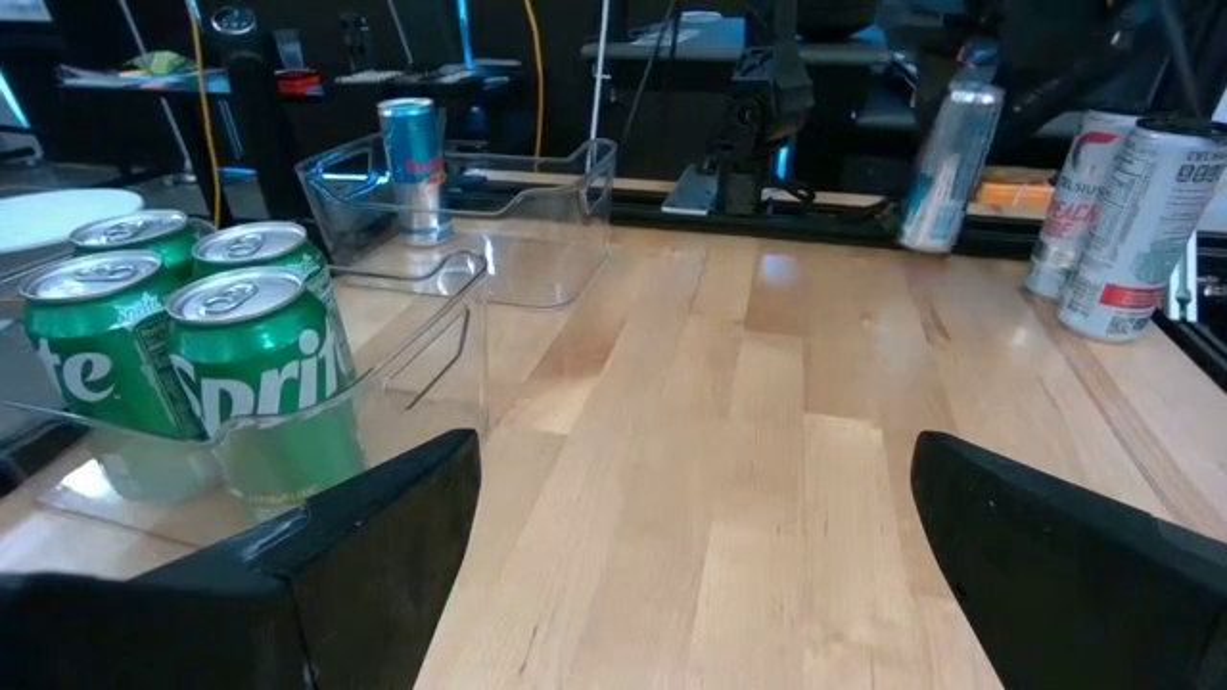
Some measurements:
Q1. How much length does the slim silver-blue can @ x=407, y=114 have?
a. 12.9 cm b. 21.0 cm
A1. a.

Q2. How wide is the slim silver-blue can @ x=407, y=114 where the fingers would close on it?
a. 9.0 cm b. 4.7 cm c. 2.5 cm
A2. b.

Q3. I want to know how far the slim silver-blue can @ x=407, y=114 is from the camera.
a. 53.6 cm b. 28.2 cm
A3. a.

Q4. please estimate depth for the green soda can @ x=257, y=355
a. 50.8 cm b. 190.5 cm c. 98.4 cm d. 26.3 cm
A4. d.

